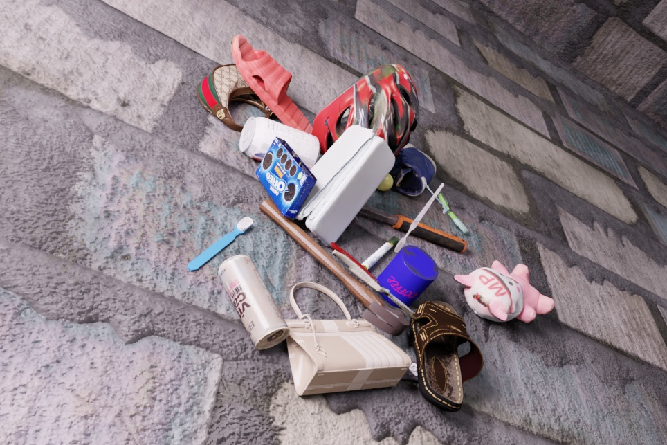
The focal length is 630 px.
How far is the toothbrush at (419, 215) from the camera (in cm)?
118.9
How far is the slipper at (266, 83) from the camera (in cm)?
127.7
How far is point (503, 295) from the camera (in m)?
1.24
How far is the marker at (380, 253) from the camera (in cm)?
119.5
